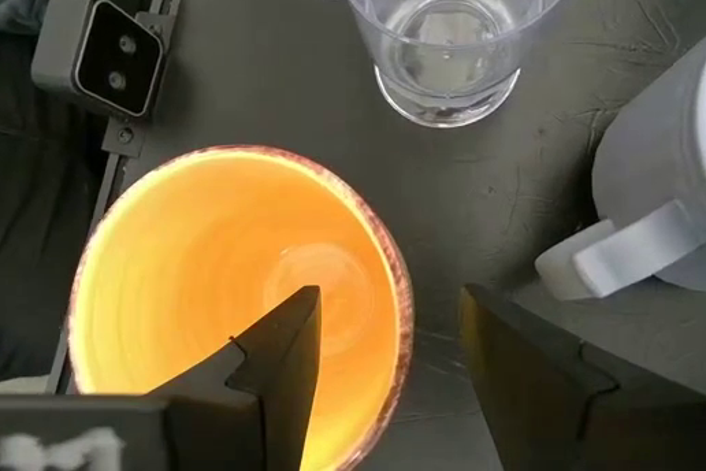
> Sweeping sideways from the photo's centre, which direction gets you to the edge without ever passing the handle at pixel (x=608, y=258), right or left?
Left
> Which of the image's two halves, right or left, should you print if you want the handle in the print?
Right
